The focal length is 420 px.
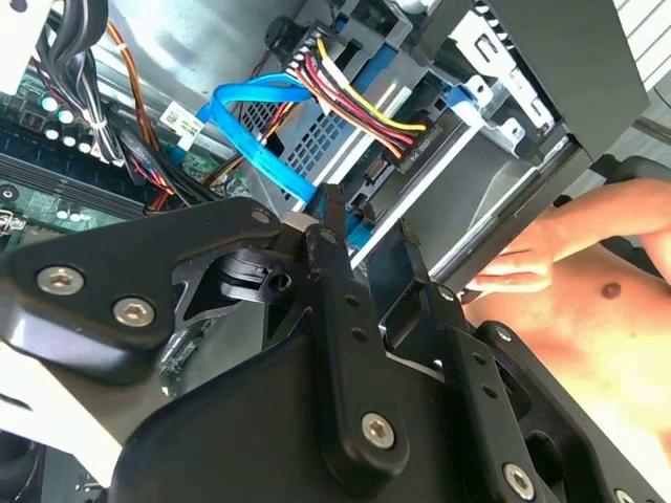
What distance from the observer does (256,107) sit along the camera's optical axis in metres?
0.258

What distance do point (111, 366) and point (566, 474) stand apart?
9.2cm

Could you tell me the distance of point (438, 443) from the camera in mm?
75

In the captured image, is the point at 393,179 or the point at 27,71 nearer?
the point at 393,179

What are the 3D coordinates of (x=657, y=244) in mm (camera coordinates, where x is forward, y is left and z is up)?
(619, -489, 7)

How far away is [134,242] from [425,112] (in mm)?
138

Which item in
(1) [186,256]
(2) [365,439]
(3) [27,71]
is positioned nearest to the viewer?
(2) [365,439]

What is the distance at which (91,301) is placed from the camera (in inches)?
2.54

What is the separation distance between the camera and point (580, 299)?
695mm

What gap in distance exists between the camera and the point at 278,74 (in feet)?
0.740

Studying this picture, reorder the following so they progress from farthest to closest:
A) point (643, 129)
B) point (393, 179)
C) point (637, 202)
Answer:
point (643, 129) → point (637, 202) → point (393, 179)

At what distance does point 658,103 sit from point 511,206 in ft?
6.284

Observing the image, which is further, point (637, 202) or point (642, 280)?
point (642, 280)

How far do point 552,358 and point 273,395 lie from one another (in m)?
0.749

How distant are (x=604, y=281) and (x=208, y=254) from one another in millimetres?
775

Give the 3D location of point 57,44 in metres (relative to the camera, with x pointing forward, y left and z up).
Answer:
(0.152, 0.102, 0.076)

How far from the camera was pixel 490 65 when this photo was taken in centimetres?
15.4

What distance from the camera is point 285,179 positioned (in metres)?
0.148

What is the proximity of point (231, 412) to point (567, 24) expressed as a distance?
17.1 cm

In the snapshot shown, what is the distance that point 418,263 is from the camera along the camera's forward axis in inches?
5.30

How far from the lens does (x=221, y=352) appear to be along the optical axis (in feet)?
1.280

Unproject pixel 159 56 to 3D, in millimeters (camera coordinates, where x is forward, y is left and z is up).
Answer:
(260, 110, 122)
